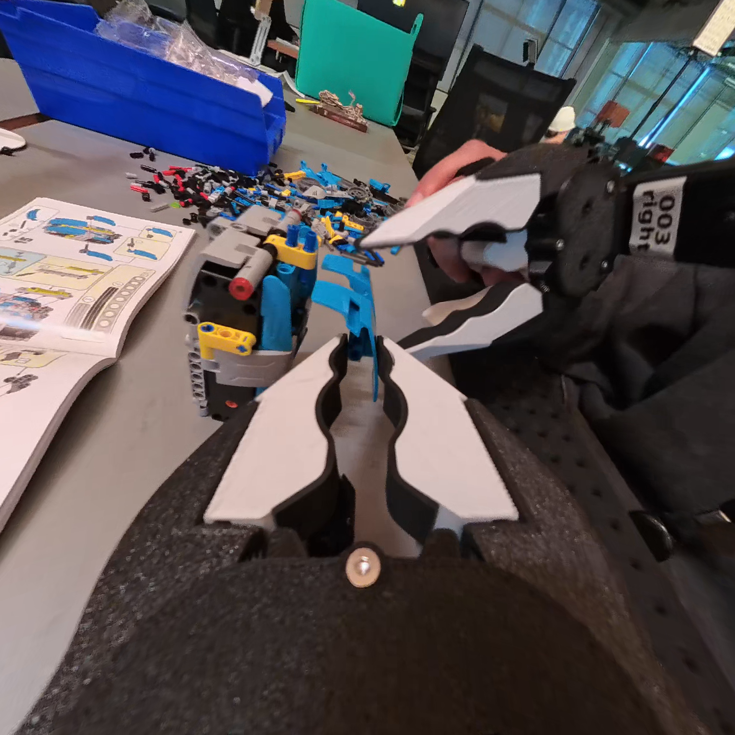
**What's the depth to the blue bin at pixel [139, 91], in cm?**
about 38.2 cm

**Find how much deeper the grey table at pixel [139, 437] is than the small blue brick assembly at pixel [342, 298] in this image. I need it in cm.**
about 5.0 cm

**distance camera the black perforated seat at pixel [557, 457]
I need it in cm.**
about 22.8 cm

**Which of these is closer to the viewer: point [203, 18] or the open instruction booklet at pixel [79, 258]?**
the open instruction booklet at pixel [79, 258]

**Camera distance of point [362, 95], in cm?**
about 115.8 cm

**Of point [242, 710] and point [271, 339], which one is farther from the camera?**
point [271, 339]

